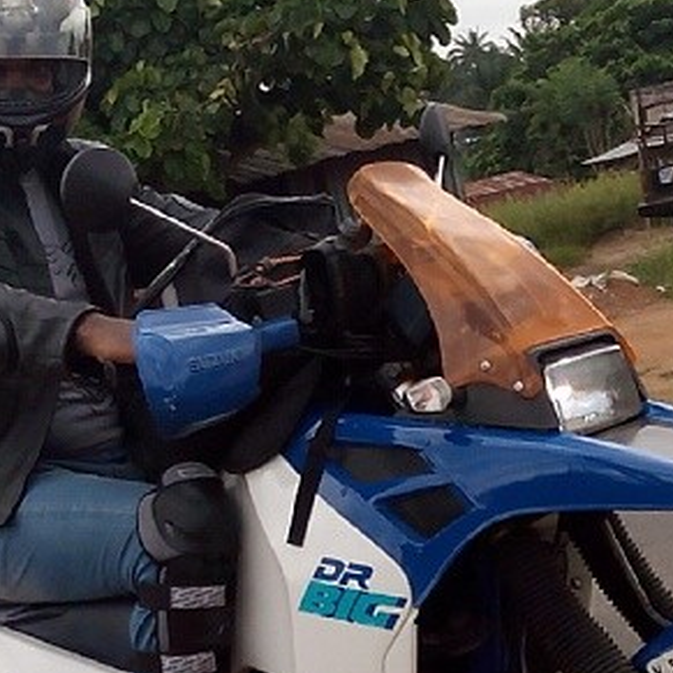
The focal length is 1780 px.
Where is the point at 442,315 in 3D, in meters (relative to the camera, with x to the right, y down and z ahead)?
(0.17, -0.03, 2.80)

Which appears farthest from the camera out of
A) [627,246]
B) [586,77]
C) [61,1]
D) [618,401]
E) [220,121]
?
[586,77]

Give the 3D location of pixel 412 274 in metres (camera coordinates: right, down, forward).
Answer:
(0.12, -0.10, 2.83)

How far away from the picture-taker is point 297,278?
9.96 feet

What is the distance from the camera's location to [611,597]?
3083 mm

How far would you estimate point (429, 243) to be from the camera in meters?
2.82

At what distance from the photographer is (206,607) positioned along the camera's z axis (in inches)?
117

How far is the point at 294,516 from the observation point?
2.93 metres

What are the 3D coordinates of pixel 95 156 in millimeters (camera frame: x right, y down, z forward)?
(-400, -299, 2977)

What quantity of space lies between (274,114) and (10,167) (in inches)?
684

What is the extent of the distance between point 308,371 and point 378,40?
1803 cm

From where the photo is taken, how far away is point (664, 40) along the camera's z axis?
59176 mm

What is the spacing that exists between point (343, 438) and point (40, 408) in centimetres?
72

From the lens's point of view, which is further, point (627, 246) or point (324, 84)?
point (627, 246)

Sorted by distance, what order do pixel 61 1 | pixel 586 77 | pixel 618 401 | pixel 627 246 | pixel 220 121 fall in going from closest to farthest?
pixel 618 401, pixel 61 1, pixel 220 121, pixel 627 246, pixel 586 77

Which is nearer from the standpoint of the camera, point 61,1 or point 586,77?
point 61,1

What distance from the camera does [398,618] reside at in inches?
110

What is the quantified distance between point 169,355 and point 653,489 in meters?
0.78

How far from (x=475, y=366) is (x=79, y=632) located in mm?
993

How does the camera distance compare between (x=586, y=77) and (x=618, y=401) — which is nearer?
(x=618, y=401)

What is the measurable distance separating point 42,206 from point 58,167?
105 millimetres

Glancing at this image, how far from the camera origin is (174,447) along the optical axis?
10.5 ft

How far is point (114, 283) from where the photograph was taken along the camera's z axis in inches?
145
